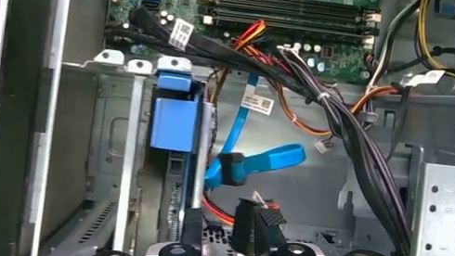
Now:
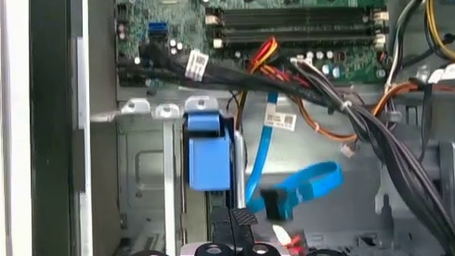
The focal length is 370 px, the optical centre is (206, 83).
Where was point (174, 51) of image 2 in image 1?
[163, 21]
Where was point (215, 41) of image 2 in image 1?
[206, 17]
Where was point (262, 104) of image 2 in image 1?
[242, 88]
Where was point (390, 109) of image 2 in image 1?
[368, 110]
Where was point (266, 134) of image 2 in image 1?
[241, 115]
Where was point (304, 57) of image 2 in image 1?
[291, 46]
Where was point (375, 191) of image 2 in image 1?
[340, 187]
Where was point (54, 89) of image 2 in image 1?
[29, 25]
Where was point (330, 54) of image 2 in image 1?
[317, 48]
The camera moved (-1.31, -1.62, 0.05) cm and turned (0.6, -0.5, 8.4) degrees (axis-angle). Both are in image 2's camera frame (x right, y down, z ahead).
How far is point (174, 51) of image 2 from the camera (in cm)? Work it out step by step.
Match in image 1: (163, 21)
Lens distortion: small
With the camera's turn undone = (163, 21) rotated by (-0.6, 0.5, -8.4) degrees = (158, 32)
Disparity in y = 32 - 51 = -19 px
Pixels from centre = 32 - 83 = -51 px
Depth = (focal length * move down - pixels from centre * move ahead) / disparity = (370 * (-1.62) - (-51) * 0.05) / (-19) = (-599.4 - (-2.55)) / (-19) = -596.85 / (-19) = 31.4 cm
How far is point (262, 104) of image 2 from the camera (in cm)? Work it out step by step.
Match in image 1: (242, 88)
Lens distortion: small
With the camera's turn undone = (242, 88) rotated by (-0.6, 0.5, -8.4) degrees = (246, 86)
Disparity in y = 86 - 104 = -18 px
Pixels from centre = 86 - 83 = 3 px
Depth = (focal length * move down - pixels from centre * move ahead) / disparity = (370 * (-1.62) - 3 * 0.05) / (-18) = (-599.4 - 0.15) / (-18) = -599.55 / (-18) = 33.3 cm
